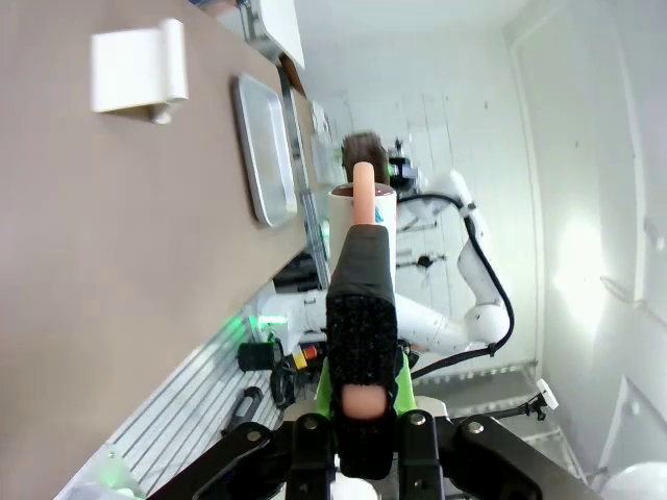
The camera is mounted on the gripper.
**Question:** Point 533,180 or point 564,29, farther from camera?
**Answer:** point 533,180

**Question:** Point 441,66 or point 152,184: which one is nearer the camera?
**Answer:** point 152,184

**Question:** Depth check: is point 239,355 in front of point 439,148 from the camera's point of view?
**Answer:** Yep

**Question:** In this image, is point 166,163 over 0.68m away from the camera?
**Answer:** Nope

